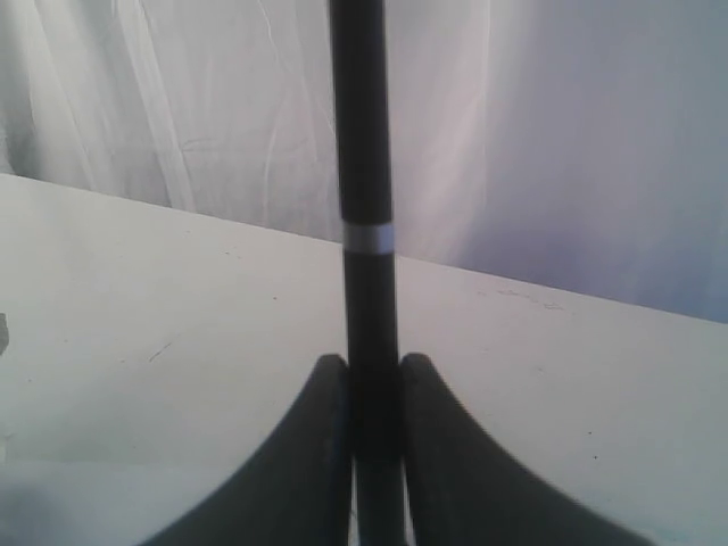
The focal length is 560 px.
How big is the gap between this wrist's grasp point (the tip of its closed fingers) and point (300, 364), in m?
0.435

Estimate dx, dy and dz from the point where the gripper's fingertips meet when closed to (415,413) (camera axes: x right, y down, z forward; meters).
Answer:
(0.007, -0.006, -0.027)

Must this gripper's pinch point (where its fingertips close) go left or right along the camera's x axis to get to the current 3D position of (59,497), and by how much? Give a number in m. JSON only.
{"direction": "left", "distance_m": 0.231}

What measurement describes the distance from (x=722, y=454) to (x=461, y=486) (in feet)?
1.478

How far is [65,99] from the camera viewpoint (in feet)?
3.750

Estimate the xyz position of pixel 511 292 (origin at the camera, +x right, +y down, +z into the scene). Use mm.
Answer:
(166, 49, 627)

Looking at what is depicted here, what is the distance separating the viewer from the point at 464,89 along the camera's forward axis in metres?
0.674

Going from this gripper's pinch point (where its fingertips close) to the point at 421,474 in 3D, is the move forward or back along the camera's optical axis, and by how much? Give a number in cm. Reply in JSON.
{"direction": "back", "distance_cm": 3.5}

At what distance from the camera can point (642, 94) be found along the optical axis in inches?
22.56

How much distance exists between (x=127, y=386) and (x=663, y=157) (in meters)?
0.582

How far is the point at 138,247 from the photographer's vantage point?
0.788 m

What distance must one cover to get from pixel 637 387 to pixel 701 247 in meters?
0.209

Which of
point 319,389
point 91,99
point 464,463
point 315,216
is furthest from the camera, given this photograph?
point 91,99

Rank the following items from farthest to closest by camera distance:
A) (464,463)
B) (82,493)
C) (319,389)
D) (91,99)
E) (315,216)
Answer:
(91,99)
(315,216)
(82,493)
(319,389)
(464,463)

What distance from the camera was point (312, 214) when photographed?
0.903m

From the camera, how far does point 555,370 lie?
513 mm

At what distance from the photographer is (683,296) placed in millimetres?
637

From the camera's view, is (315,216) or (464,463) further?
(315,216)

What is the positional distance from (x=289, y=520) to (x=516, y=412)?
0.441 meters

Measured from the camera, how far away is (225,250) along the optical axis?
76.3 centimetres

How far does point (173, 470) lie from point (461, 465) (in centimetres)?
42.6

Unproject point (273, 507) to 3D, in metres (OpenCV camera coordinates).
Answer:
(-0.011, 0.031, 0.068)

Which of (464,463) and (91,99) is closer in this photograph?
(464,463)

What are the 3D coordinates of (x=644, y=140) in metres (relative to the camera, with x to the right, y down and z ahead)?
(0.294, -0.113, 0.590)

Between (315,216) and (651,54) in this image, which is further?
(315,216)

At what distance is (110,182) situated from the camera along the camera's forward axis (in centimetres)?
118.2

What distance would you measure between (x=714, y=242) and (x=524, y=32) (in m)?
0.300
